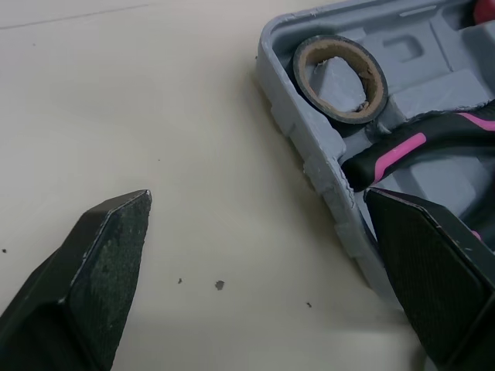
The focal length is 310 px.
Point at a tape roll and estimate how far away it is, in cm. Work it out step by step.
Position in the image: (339, 79)
Edge pixels: (299, 46), (382, 110)
Apparent size = √((382 - 299)² + (110 - 46)²) = 105 px
Actual size ≈ 4.0 cm
Distance = focal length · actual size / apparent size = 310 · 4.0 / 105 = 11.8 cm
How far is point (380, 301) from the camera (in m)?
0.102
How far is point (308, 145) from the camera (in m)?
0.102
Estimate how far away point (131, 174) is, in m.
0.100
